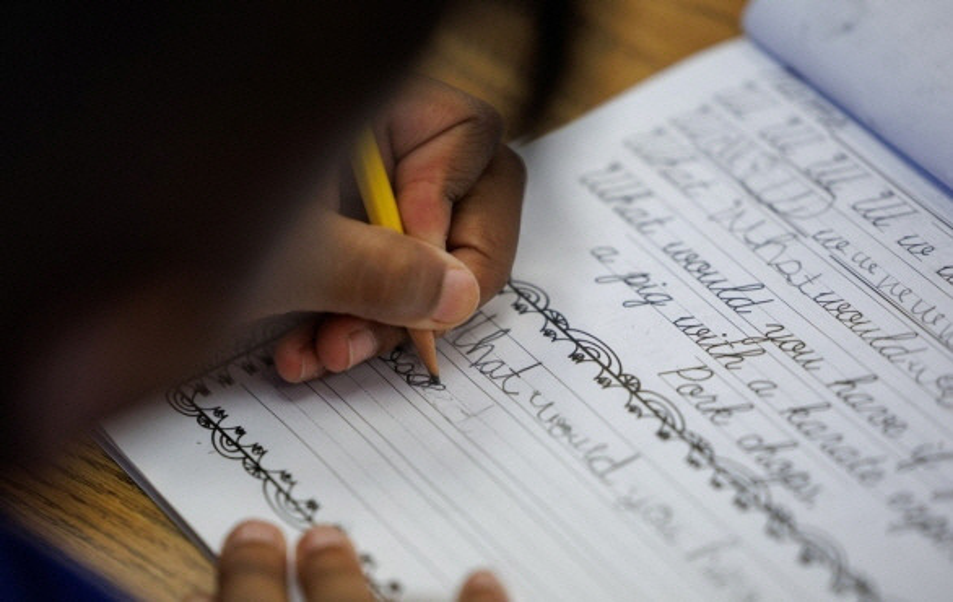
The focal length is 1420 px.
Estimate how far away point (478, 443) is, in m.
0.325
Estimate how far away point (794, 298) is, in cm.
35.7
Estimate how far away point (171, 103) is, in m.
0.252
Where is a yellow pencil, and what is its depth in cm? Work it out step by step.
Position in the image: (389, 218)
Endpoints: (360, 134), (435, 381)
Size in the image = sqrt((435 - 360)^2 + (381 - 134)^2) = 258 px
Physical size: about 6.3 cm
Depth = focal length * physical size / size in the image = 1420 * 6.3 / 258 = 34.7 cm
